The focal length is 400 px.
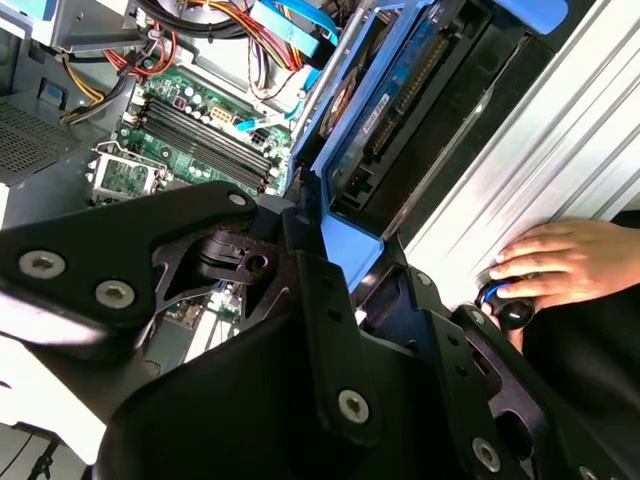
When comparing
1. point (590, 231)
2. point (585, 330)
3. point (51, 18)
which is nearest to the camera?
point (51, 18)

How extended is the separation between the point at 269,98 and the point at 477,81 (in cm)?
28.6

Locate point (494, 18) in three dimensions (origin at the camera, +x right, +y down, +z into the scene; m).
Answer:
(0.050, -0.062, 0.111)

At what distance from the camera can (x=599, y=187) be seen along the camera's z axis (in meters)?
0.428

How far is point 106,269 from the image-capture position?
68 millimetres

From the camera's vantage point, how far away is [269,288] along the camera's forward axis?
0.339 feet

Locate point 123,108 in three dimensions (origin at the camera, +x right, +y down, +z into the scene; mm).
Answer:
(-193, -128, 390)

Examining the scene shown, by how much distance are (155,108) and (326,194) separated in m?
0.300

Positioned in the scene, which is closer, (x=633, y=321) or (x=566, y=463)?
(x=566, y=463)

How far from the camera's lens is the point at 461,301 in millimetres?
505

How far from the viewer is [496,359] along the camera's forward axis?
10.7 cm

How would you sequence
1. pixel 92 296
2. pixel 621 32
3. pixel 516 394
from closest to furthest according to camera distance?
pixel 92 296
pixel 516 394
pixel 621 32

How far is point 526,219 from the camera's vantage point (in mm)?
449

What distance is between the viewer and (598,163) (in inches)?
16.41

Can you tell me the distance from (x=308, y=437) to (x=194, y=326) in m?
0.432

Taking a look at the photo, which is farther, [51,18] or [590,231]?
[590,231]

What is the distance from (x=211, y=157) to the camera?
399 mm

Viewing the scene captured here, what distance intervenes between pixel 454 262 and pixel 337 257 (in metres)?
0.377

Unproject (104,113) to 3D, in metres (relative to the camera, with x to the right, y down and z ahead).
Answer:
(-0.215, -0.125, 0.394)

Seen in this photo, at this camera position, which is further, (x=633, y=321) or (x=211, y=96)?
(x=633, y=321)

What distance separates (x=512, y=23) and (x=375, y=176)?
0.193ft

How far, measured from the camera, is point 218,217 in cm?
9.7

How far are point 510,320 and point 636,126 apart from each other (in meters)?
0.238
